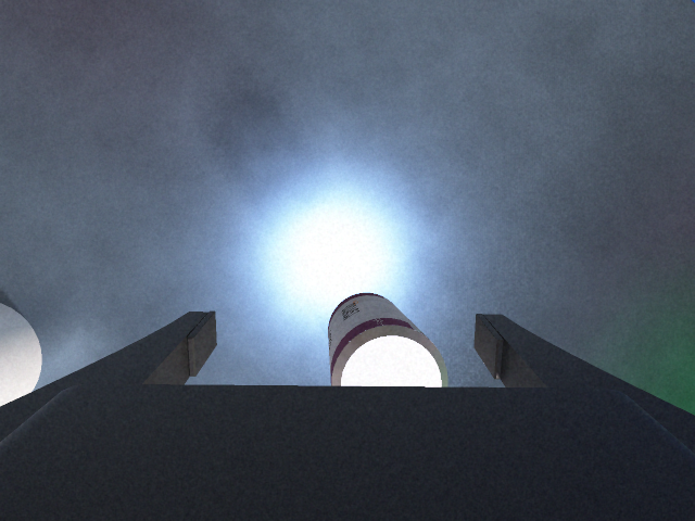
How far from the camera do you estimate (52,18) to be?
0.337m

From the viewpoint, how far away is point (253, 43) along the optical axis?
344 millimetres

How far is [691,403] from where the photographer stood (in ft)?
1.225

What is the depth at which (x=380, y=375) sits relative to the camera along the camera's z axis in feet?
0.735

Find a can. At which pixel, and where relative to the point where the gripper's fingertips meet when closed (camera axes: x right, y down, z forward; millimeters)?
[380, 346], offset (15, 17, 65)

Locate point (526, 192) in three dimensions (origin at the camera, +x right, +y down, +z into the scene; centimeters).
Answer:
(12.6, -4.8, 35.9)

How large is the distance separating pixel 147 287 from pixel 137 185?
0.070 metres

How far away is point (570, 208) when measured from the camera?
361 mm

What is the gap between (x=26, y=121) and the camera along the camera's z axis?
0.339 m

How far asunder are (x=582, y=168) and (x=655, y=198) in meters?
0.058

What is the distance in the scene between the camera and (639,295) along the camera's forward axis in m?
0.367

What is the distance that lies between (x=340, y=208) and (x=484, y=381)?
0.161 metres

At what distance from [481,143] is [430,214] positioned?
61 millimetres

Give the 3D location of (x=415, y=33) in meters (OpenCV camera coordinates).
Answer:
(0.047, -0.157, 0.349)

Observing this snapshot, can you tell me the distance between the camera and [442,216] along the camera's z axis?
357mm
